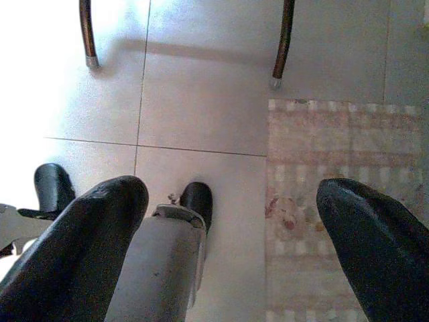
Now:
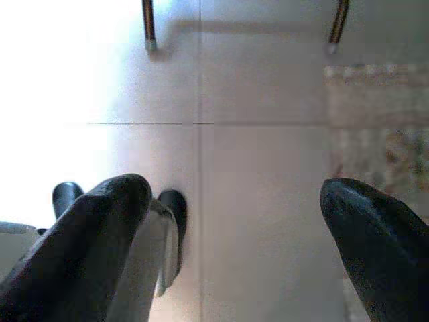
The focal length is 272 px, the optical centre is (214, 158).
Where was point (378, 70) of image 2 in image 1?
[320, 107]
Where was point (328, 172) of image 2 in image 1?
[263, 204]
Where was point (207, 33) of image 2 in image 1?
[152, 54]
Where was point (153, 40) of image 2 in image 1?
[94, 57]
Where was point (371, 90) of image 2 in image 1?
[312, 127]
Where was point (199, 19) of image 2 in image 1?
[145, 39]
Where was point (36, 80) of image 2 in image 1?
out of view
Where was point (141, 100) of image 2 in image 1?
[79, 116]
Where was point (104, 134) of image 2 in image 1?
[38, 148]
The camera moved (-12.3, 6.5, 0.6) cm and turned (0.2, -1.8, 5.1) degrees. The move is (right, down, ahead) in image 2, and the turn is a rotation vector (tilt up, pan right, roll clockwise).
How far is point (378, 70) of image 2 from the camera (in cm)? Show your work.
Same point in image 1: (320, 107)
Lens distortion: small
With the camera's turn undone = (320, 107) rotated by (-0.2, 1.8, -5.1) degrees = (325, 98)
Parallax in x = 325 − 378 = -53 px
Pixels from centre = 325 − 214 = 111 px
Depth = (focal length × move right − pixels from centre × move ahead) / parallax = (272 × (-12.3) − 111 × 0.6) / (-53) = (-3345.6 − 66.6) / (-53) = -3412.2 / (-53) = 64.4 cm
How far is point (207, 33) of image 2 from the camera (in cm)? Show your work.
Same point in image 1: (152, 54)
Lens distortion: small
With the camera's turn undone = (152, 54) rotated by (-0.2, 1.8, -5.1) degrees = (152, 61)
Parallax in x = 152 − 207 = -55 px
Pixels from centre = 152 − 214 = -62 px
Depth = (focal length × move right − pixels from centre × move ahead) / parallax = (272 × (-12.3) − (-62) × 0.6) / (-55) = (-3345.6 − (-37.2)) / (-55) = -3308.4 / (-55) = 60.2 cm
